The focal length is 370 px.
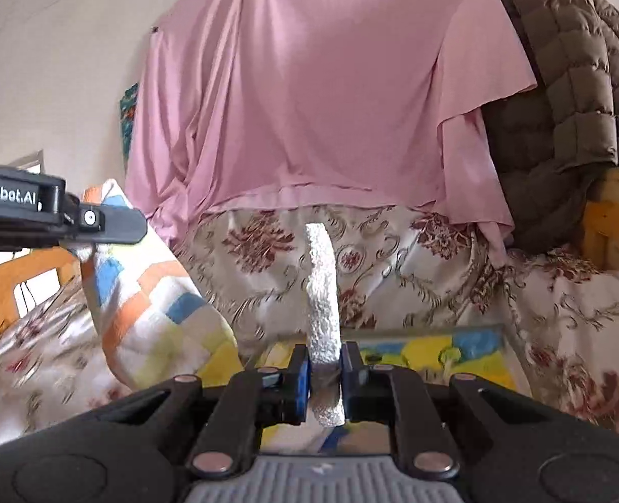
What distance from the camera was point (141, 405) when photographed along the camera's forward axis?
0.074 m

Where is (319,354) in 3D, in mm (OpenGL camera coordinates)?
(3, -33, -117)

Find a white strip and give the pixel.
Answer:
(322, 296)

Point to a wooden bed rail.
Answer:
(0, 296)

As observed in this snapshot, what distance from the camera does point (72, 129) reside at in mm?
1288

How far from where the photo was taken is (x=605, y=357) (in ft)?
1.055

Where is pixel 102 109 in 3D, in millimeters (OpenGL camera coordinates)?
(-820, 564, -1248)

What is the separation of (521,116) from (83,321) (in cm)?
91.4

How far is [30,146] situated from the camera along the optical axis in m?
1.340

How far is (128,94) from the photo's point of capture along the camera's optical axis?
3.960 ft

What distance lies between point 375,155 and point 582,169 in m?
0.584

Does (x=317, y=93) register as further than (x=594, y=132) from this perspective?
Yes

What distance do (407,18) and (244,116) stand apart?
1.958 feet

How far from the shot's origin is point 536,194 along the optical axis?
64.6 centimetres

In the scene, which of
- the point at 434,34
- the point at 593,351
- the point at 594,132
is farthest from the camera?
the point at 434,34

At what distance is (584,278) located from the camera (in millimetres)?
441

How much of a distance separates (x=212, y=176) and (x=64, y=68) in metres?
0.995

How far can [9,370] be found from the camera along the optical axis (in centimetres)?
35.8

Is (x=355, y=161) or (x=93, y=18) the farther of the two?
(x=93, y=18)
